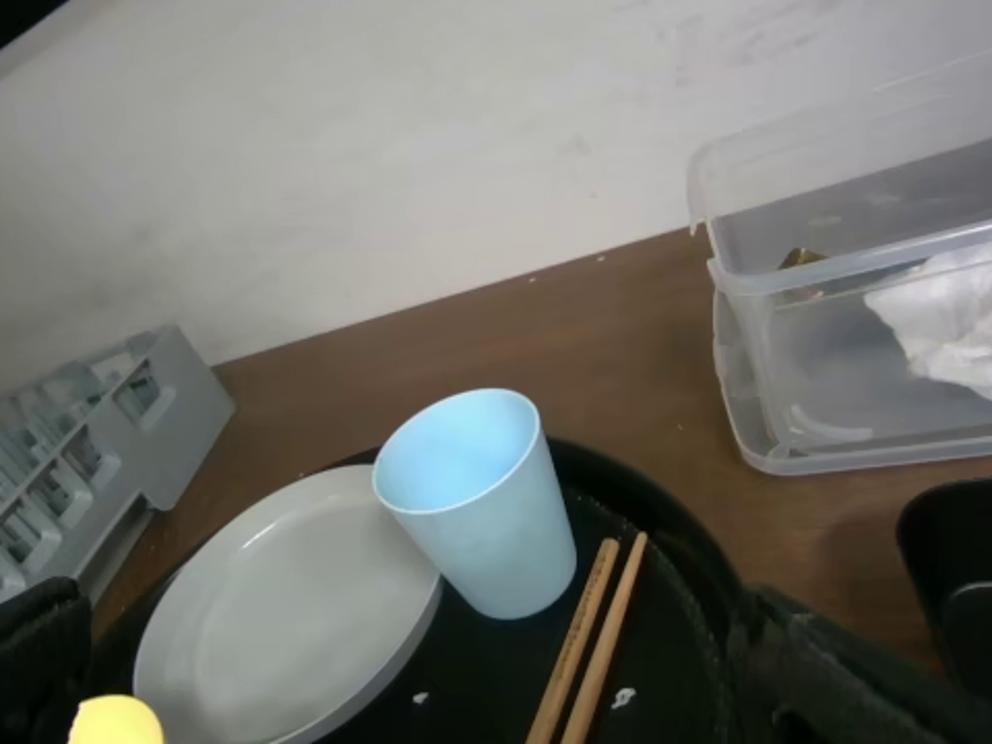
Question: Someone sharing the camera's viewpoint is told to glance toward the plate near <294, 612>. With 12 o'clock straight ahead, should they glance nearer 3 o'clock or 9 o'clock?
Answer: 9 o'clock

Question: Suppose the plate near <294, 612> and a cup placed at the exact middle of the image trade positions. Which way does the plate near <294, 612> travel, right or left?
Answer: right

